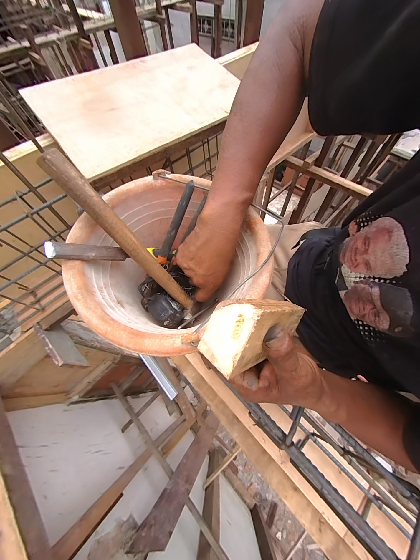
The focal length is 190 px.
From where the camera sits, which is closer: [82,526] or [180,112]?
[180,112]

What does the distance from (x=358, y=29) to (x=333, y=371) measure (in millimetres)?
463

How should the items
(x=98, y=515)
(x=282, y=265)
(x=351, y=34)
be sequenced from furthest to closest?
(x=98, y=515)
(x=282, y=265)
(x=351, y=34)

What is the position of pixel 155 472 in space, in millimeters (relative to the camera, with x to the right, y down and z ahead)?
(-414, 1465, 1473)

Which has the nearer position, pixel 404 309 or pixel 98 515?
pixel 404 309

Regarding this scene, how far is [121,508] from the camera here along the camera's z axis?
41.51 inches

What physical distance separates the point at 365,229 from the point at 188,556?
6.285ft

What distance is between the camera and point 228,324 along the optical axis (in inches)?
5.73

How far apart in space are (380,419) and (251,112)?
0.404m

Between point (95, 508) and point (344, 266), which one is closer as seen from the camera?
point (344, 266)

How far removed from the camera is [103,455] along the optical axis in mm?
1203

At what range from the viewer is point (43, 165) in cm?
20.1

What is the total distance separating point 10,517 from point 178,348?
0.820 metres

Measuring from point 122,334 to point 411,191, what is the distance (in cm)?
30.9

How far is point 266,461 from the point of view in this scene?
0.555 meters

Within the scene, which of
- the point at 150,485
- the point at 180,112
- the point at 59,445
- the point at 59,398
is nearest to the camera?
the point at 180,112

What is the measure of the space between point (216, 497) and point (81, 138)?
244.5cm

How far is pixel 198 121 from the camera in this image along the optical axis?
25.18 inches

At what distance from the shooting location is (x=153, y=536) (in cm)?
90.8

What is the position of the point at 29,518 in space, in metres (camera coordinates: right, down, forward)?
(-0.515, 0.678, 0.551)

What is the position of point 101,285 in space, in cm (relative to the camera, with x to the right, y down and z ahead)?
(-14.6, 0.7, 26.1)

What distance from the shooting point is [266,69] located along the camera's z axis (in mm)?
211

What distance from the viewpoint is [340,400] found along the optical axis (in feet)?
0.738
